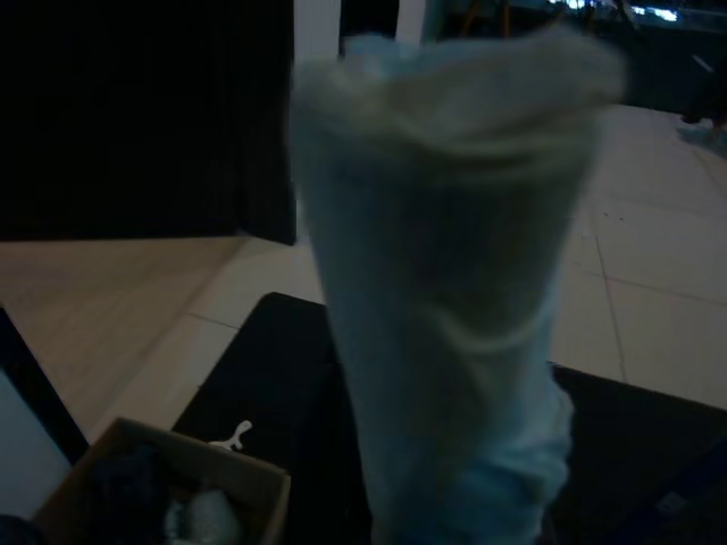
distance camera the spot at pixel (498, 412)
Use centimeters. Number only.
6.7
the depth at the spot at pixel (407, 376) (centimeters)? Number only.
6.6
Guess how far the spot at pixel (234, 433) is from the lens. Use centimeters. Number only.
95.5
